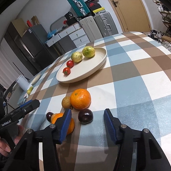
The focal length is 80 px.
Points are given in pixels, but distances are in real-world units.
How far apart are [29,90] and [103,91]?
0.781 metres

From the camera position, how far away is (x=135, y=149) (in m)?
0.067

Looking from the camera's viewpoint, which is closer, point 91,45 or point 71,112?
point 71,112

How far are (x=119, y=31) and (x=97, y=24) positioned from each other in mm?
796

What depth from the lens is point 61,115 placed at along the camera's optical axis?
0.126 m

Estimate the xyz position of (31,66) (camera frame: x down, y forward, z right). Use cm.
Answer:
(-70.7, 232.1, -187.4)

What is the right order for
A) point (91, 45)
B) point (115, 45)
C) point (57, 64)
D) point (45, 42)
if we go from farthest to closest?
point (45, 42) > point (57, 64) > point (91, 45) > point (115, 45)

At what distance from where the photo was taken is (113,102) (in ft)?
0.455

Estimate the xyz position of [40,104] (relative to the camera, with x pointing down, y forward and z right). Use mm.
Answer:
(67, 262, -167)

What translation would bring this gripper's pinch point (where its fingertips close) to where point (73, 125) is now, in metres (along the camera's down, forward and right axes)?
(0.025, 0.002, -0.025)

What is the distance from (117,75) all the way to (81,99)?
103 millimetres

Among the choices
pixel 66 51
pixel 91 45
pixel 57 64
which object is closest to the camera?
pixel 91 45

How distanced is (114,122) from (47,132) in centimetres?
7.3

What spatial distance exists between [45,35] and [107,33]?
167.3 cm

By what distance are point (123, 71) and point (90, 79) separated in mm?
88

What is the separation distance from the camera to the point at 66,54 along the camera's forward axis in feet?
1.940

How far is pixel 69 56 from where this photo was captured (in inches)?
19.69

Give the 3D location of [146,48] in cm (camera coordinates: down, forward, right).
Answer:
(-13.7, 20.0, 21.3)

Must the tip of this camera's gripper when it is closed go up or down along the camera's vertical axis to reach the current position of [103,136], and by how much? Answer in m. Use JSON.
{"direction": "down", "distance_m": 0.033}

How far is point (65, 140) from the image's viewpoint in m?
0.124

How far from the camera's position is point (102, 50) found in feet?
0.897

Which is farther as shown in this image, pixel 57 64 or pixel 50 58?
pixel 50 58

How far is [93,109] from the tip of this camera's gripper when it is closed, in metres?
0.025

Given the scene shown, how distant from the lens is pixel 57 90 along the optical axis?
0.873ft

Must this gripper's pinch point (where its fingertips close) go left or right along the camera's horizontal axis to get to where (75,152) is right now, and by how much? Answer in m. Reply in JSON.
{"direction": "left", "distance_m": 0.021}

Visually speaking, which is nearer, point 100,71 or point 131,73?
point 131,73

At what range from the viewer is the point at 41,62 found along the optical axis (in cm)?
214.4
